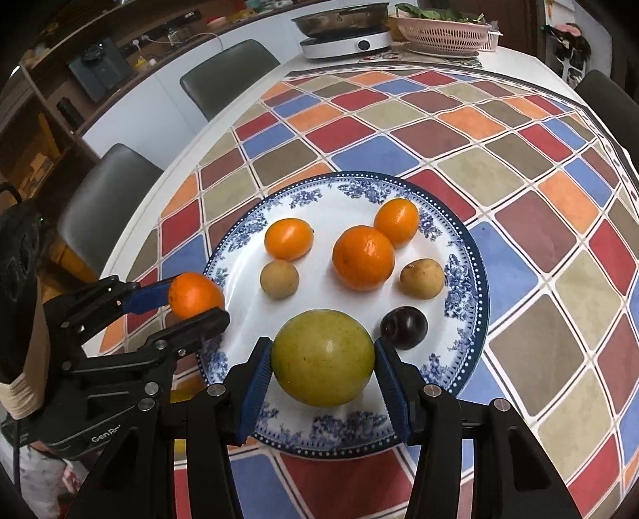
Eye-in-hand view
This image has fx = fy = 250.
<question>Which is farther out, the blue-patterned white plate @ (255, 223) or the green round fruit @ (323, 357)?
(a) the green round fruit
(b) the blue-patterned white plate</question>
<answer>(b)</answer>
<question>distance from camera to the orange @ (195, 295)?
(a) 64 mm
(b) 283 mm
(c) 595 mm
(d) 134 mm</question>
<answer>(d)</answer>
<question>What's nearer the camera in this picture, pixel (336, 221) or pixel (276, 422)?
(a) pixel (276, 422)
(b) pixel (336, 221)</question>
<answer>(a)</answer>
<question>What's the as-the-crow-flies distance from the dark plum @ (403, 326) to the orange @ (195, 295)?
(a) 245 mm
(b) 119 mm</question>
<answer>(b)</answer>
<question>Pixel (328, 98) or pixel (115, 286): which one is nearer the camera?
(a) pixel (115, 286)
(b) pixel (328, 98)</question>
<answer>(a)</answer>
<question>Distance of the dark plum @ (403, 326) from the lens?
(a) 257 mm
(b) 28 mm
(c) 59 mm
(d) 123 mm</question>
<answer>(d)</answer>
